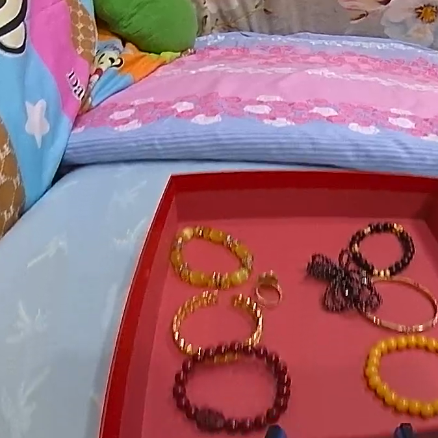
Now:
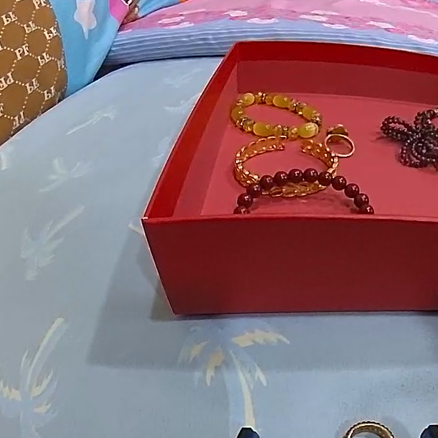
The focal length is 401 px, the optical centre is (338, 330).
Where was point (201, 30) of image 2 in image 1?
[147, 134]
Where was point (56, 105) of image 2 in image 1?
[16, 223]
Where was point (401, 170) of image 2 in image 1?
[324, 318]
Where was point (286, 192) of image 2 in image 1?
[217, 363]
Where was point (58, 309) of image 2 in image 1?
out of view
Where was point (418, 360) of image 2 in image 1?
out of view
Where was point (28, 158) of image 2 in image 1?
out of view
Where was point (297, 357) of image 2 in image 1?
out of view
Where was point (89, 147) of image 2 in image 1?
[48, 289]
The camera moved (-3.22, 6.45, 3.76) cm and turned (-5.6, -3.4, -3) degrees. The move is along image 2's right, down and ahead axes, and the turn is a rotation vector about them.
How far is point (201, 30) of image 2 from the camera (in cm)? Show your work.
Match in image 1: (147, 134)
Lens distortion: too large to triangulate
Depth ≈ 34.7 cm
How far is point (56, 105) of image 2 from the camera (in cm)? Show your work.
Match in image 1: (16, 223)
Lens distortion: too large to triangulate
Depth ≈ 27.7 cm
